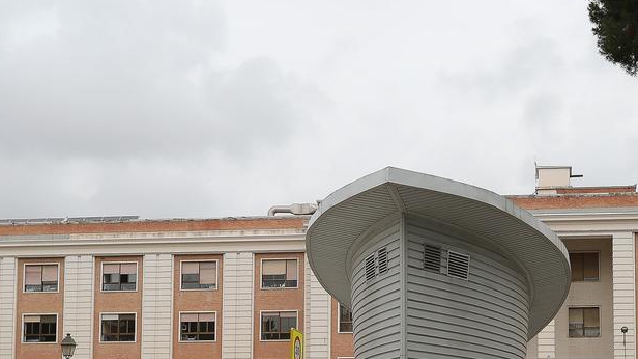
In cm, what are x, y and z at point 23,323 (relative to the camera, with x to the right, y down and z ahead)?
(-1624, 792, 6959)

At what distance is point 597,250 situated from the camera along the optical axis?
6555cm

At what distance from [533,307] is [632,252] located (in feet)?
82.4

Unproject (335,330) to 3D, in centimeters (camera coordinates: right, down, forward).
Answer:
(86, 813, 6694)

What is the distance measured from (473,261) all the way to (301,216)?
1543 inches

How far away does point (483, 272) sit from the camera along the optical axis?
99.2 ft

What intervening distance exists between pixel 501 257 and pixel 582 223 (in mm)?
33539

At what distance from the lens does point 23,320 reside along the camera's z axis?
69.7 m

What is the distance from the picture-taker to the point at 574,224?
6354cm

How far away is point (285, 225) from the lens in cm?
6877

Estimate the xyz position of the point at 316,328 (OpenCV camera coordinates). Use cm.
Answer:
(-14, 805, 6727)

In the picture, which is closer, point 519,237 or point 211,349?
point 519,237

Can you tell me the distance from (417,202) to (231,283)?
4249cm

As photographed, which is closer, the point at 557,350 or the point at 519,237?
the point at 519,237

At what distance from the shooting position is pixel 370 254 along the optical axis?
2995 centimetres

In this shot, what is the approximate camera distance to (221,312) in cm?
6838

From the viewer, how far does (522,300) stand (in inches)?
1333

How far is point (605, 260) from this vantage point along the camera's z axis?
65.2m

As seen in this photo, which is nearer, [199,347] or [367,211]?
[367,211]

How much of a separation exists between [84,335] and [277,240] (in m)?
11.8

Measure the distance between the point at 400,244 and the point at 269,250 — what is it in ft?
136
